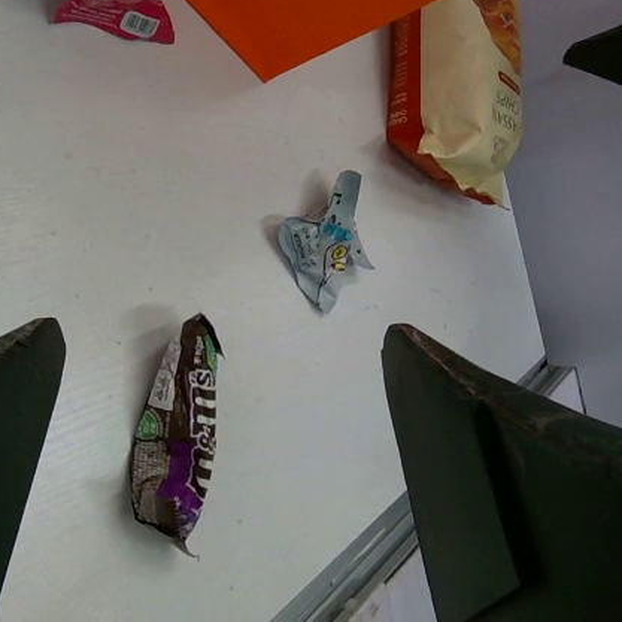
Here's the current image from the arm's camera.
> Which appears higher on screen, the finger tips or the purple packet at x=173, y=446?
The finger tips.
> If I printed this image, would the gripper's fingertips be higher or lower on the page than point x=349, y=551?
Higher.
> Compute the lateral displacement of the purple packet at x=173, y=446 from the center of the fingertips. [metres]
0.031 metres to the left.
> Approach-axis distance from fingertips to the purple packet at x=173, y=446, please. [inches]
1.7 inches.
